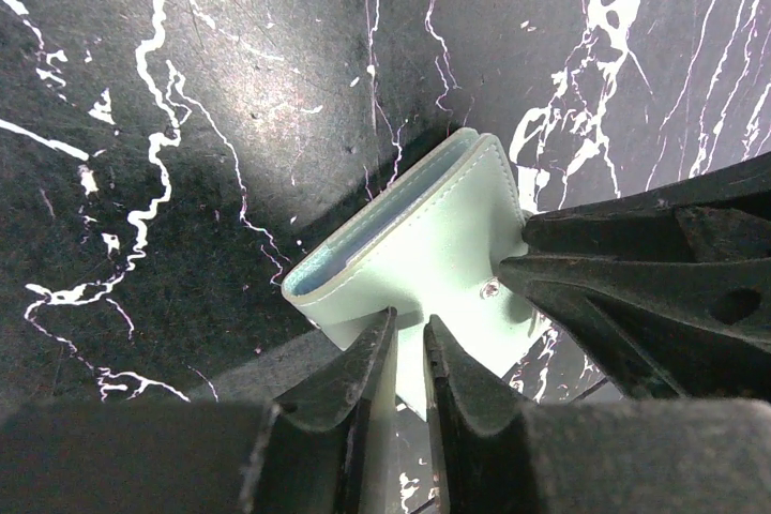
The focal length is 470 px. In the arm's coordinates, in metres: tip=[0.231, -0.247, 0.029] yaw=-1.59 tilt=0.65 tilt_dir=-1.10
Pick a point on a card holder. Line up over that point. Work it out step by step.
Card holder: at (429, 247)
Where the gripper would land: (406, 316)
Error right in the picture: about 0.008 m
Error up in the picture: about 0.024 m
Picture right, in the arm's axes = (cos(yaw), sin(yaw)) = (cos(-1.59), sin(-1.59)) = (-0.019, -1.000)
Picture up, in the arm's axes = (-sin(yaw), cos(yaw)) = (1.000, -0.019)
Move = error right * picture right + error up * picture up = 0.008 * (-0.019, -1.000) + 0.024 * (1.000, -0.019) = (0.024, -0.008) m
New position = tip + move = (0.231, -0.247) + (0.024, -0.008) = (0.255, -0.255) m
Length of the move = sqrt(0.024^2 + (-0.008)^2) = 0.025 m
Lined up before moving (within 0.02 m)? 0.025 >= 0.02, so no
